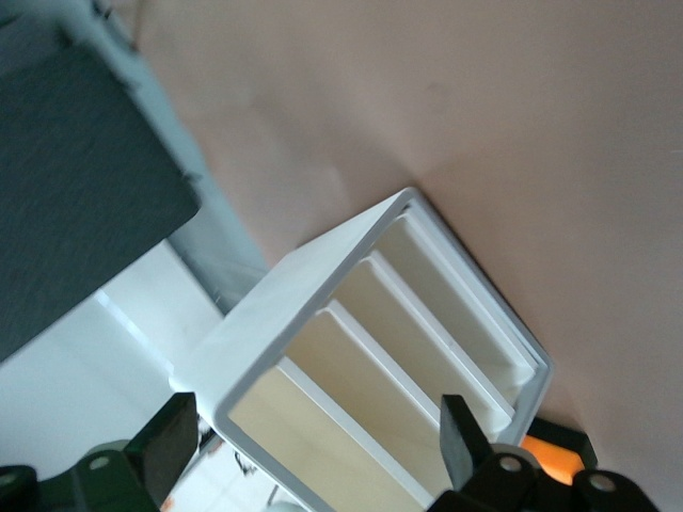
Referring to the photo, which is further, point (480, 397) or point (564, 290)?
point (480, 397)

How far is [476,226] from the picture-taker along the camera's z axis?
1.385 feet

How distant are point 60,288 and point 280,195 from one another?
7.839 ft

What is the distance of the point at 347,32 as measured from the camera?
363mm

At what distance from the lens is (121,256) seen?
261.8cm

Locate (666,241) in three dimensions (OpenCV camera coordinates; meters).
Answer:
(0.243, -0.014, 0.309)

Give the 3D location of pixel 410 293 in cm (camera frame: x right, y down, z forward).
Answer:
(6.6, 3.4, 41.9)

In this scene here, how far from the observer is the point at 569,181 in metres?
0.33

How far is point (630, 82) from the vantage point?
0.26 meters

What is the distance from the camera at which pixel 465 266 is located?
451 mm

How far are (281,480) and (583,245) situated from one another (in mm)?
318

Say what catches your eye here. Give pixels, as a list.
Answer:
- orange box [544,453]

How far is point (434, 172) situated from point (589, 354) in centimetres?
26.0

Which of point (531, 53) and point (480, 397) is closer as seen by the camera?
point (531, 53)

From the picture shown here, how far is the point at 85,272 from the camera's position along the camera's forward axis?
8.178 ft

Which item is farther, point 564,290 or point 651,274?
point 564,290

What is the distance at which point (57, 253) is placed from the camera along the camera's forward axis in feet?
7.74

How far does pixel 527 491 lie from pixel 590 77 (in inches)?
10.74
